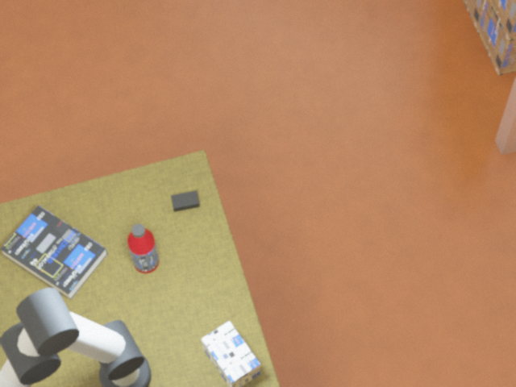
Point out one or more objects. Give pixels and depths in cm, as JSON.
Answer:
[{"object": "box", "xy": [185, 201], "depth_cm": 283.2}]

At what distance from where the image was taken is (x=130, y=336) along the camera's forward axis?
2478mm

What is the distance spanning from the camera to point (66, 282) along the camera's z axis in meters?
2.725

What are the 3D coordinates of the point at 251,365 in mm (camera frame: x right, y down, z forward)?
(-15, 388, 2580)

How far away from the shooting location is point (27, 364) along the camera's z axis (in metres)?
2.218

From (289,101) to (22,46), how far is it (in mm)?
941

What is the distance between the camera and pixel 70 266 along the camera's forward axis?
274.5 cm

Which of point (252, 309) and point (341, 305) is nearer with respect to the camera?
point (252, 309)

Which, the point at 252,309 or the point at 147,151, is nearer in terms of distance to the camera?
the point at 252,309

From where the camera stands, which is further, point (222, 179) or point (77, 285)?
point (222, 179)

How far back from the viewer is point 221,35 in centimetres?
393.7

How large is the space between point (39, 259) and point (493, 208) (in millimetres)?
1531

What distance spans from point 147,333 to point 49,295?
54.7 cm

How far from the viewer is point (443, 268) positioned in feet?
11.532

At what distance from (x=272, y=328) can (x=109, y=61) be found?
111.5 centimetres

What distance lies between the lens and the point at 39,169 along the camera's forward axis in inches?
145.85

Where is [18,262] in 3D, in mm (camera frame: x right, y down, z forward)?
(-578, 167, 2764)

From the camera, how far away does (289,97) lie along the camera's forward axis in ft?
12.514
